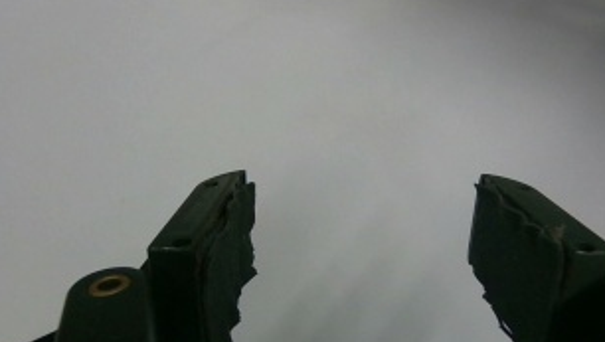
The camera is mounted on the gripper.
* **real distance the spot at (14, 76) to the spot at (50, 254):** 120 millimeters
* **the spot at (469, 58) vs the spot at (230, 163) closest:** the spot at (230, 163)
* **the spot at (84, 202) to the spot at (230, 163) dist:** 72 millimeters
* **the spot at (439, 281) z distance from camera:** 191 millimeters
